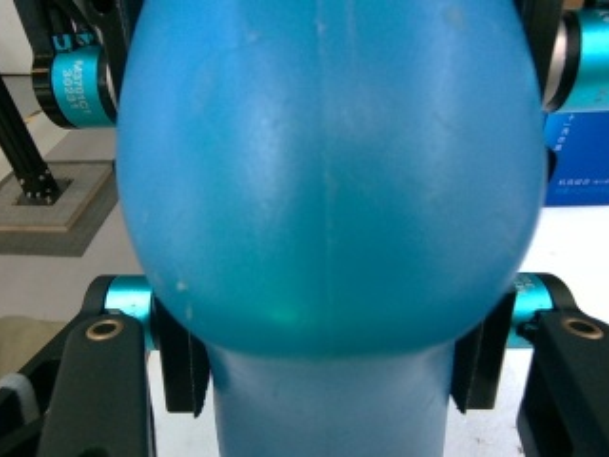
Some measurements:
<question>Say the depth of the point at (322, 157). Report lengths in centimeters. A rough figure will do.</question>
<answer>5</answer>
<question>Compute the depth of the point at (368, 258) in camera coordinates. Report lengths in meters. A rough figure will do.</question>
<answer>0.05</answer>
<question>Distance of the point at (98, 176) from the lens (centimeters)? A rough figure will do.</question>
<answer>165</answer>
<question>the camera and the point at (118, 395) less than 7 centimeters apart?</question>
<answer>yes</answer>
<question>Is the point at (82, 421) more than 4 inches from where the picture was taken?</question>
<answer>no</answer>
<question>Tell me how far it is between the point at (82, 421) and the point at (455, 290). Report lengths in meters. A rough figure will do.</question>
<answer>0.05</answer>
